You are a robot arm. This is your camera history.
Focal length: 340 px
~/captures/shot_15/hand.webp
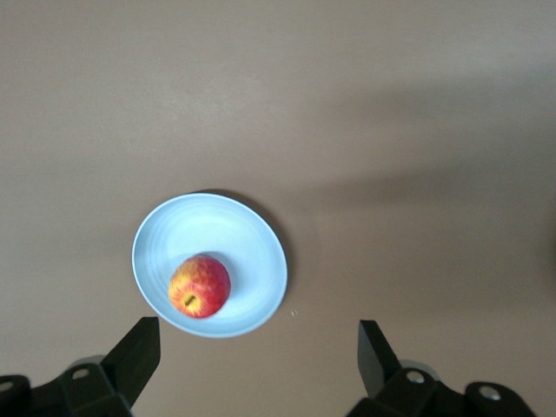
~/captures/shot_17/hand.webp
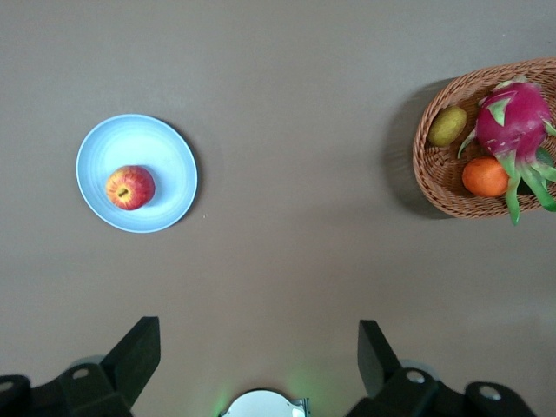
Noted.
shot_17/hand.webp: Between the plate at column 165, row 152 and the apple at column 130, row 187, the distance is 89 millimetres.
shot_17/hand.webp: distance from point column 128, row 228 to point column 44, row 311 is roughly 252 millimetres
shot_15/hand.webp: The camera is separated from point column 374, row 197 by 403 millimetres.
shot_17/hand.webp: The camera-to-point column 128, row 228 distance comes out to 584 millimetres.
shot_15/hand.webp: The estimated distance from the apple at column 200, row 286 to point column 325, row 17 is 323 millimetres.
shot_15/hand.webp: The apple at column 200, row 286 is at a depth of 386 millimetres.
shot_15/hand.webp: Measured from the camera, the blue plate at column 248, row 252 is 435 millimetres away.
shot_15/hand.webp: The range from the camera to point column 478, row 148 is 375 millimetres.
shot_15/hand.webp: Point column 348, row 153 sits 390 millimetres from the camera.
